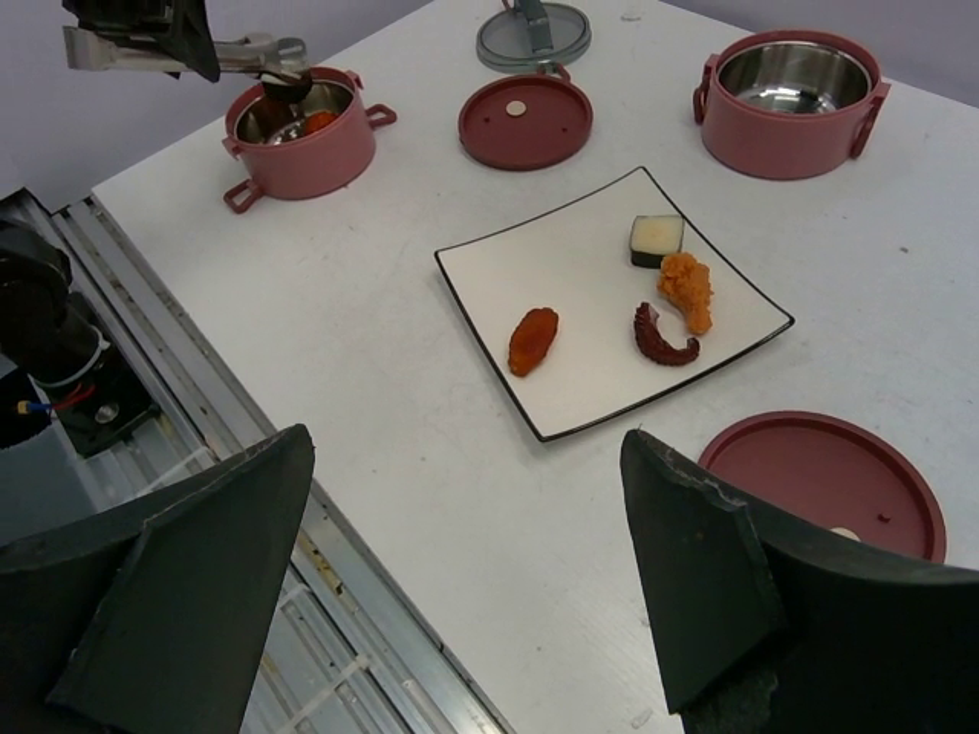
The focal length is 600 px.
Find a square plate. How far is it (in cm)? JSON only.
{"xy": [562, 260], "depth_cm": 52.5}
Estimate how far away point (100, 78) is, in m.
0.691
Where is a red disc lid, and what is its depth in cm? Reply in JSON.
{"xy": [823, 470], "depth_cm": 39.7}
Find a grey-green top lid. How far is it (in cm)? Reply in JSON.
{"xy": [508, 37], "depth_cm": 74.0}
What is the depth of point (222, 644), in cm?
10.1
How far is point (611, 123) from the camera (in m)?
0.641
